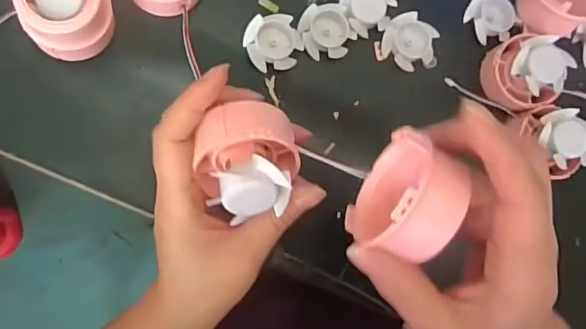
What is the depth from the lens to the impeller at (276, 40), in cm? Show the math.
Opposite edges: (242, 44), (302, 44)
True size across the view ≈ 4.2 cm
Size in pixels = 302 - 242 = 60 px
Focal length ≈ 500 px
Distance = focal length · true size / size in pixels = 500 · 4.2 / 60 = 35.0 cm
